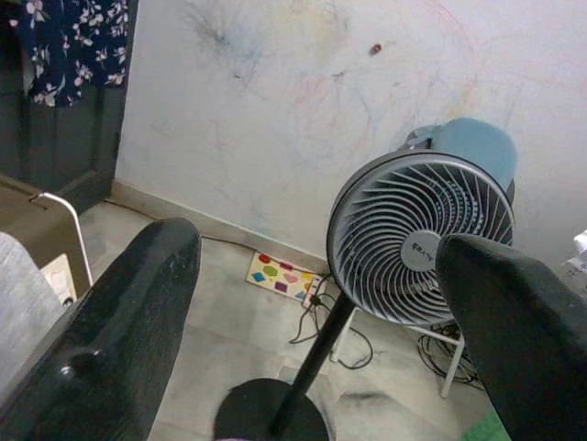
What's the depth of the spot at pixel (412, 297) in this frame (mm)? 537 millimetres
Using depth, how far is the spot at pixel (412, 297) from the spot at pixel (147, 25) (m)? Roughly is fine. 1.07 metres
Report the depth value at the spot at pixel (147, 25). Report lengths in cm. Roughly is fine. 109 centimetres
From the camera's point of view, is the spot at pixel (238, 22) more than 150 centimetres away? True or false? false
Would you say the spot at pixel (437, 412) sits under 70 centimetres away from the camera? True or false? false
